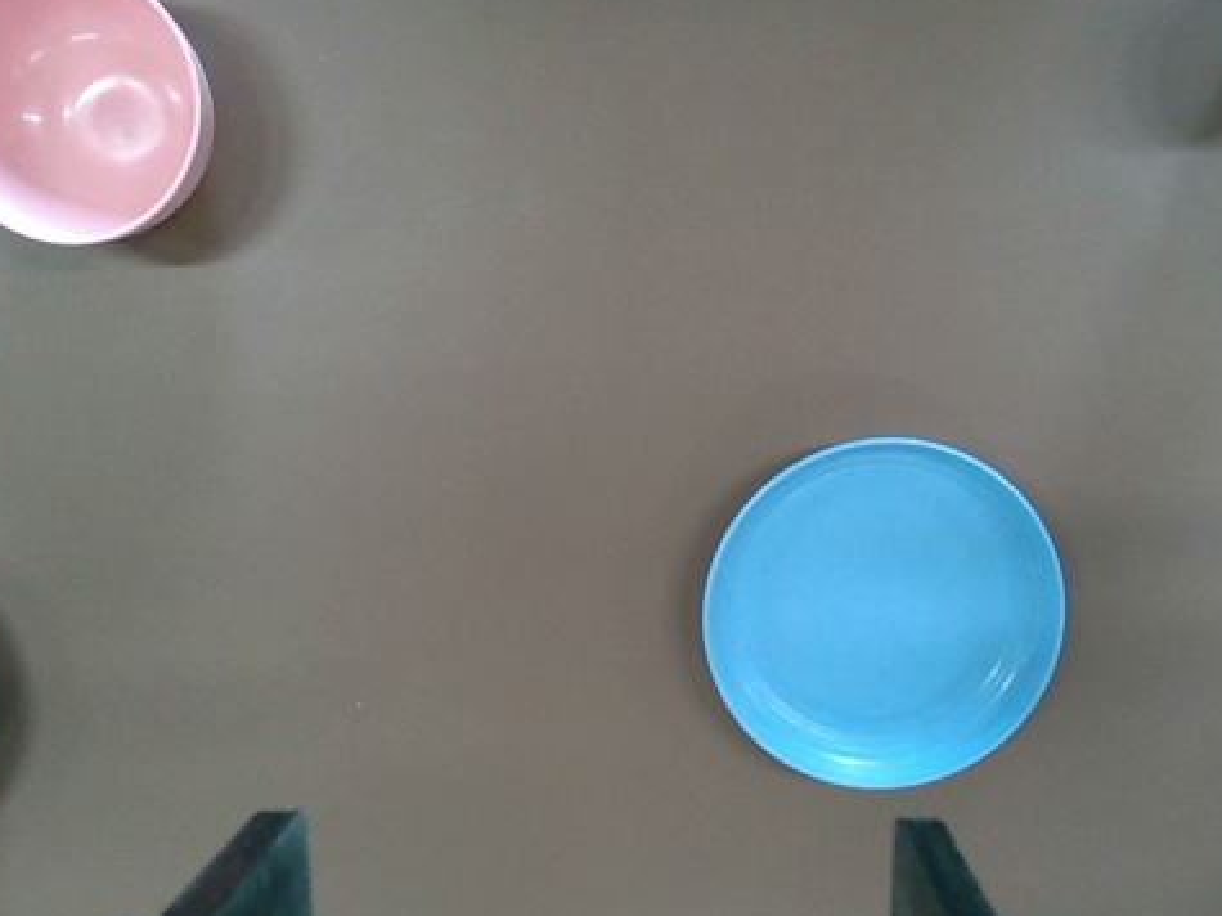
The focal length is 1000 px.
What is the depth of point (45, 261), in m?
0.55
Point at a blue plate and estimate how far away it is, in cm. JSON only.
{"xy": [883, 598], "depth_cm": 56.4}
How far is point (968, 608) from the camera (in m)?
0.56
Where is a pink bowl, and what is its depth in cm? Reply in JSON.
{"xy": [65, 96], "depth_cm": 52.2}
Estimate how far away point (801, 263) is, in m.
0.54
